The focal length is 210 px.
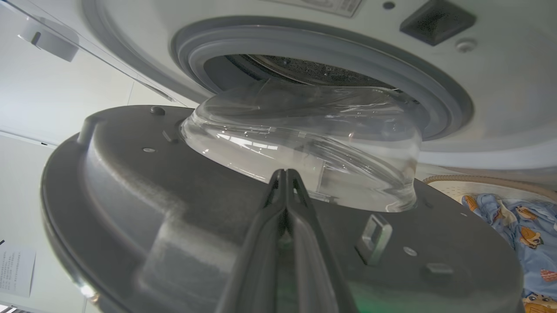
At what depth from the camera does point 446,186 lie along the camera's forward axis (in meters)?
0.41

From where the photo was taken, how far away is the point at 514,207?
13.12 inches

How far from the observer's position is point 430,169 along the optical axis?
0.39m
